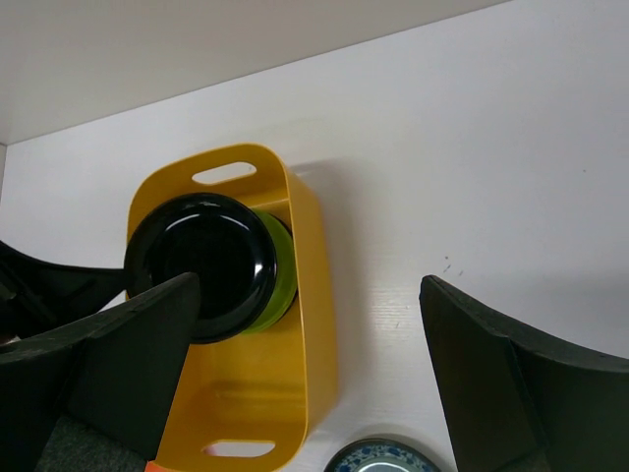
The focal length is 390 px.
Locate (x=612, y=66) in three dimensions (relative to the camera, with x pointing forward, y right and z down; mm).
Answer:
(383, 290, -167)

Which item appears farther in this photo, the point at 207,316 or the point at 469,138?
the point at 469,138

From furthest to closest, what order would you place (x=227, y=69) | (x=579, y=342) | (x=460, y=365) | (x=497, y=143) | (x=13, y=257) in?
(x=227, y=69)
(x=497, y=143)
(x=579, y=342)
(x=13, y=257)
(x=460, y=365)

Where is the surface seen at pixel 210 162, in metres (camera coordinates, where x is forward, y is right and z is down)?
(0.423, -0.124, -0.077)

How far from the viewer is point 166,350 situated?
0.119 m

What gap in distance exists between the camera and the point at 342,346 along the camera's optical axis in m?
0.437

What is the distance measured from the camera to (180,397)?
0.444 metres

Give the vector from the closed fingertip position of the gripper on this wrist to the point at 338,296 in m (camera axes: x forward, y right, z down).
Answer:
(0.300, 0.024, 0.054)

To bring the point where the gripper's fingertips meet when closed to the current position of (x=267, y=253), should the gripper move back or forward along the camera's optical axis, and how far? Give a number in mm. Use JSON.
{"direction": "forward", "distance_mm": 228}

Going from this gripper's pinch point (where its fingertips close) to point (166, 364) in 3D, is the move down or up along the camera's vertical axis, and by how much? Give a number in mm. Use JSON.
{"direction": "down", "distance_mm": 22}

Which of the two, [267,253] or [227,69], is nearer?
[267,253]

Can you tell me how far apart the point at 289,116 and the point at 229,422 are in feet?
1.285

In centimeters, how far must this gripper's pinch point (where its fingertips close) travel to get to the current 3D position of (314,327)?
22.6

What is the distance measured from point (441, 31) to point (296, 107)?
20.0 cm

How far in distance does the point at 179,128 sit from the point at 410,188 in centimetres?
36.8

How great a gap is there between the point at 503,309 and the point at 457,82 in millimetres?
256

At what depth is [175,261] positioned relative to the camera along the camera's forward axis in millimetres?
389

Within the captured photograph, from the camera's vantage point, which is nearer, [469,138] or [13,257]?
[13,257]

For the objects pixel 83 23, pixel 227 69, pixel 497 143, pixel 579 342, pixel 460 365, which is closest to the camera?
pixel 460 365

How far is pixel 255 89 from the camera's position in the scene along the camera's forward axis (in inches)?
21.45

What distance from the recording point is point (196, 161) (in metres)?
0.421

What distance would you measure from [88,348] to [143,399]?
0.032 m

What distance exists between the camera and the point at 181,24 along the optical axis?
45.0cm

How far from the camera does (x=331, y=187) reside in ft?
1.561

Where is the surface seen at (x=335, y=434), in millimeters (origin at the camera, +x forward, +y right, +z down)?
(425, 14, 223)

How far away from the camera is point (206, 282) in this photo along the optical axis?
0.380 meters

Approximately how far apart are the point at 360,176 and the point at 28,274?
0.338 meters
